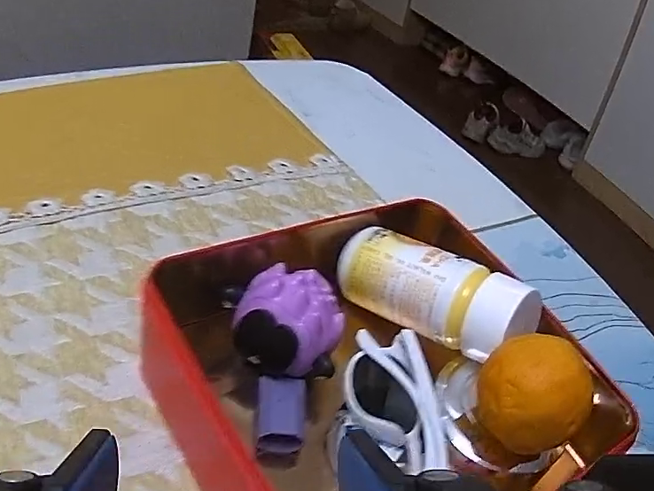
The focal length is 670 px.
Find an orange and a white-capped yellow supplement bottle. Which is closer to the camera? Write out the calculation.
Orange: at (533, 385), depth ≈ 25.2 cm
White-capped yellow supplement bottle: at (454, 300), depth ≈ 30.7 cm
Depths: 25.2 < 30.7
Closer: orange
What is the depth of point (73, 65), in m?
1.25
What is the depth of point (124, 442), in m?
0.30
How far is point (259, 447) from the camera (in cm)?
29.9
